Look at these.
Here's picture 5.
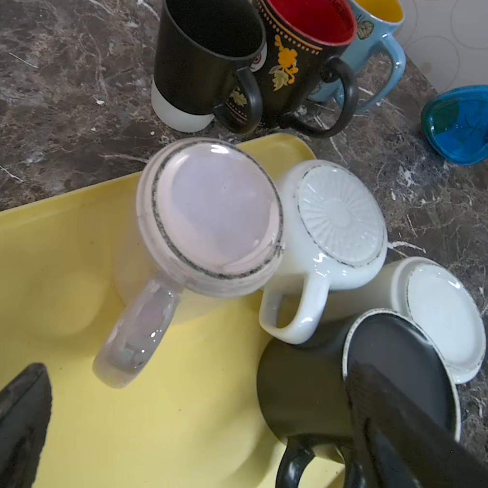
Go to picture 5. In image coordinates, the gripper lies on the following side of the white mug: left.
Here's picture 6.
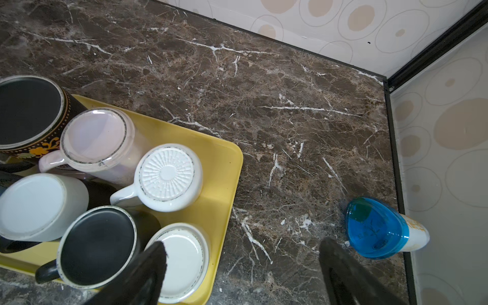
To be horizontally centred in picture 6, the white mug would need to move right.
